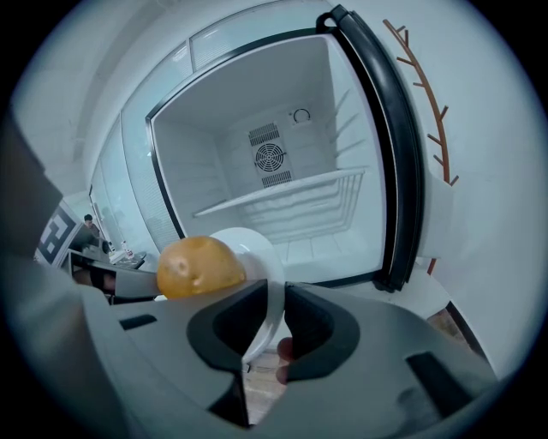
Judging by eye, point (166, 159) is 0.211 m from the camera.
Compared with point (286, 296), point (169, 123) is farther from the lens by 0.101 m.
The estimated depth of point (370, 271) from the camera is 0.198 m.
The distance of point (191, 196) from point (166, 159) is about 0.098 m.
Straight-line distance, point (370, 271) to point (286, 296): 0.197 m.
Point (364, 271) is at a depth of 0.200 m.
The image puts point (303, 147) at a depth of 0.335 m.
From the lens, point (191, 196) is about 0.269 m away.
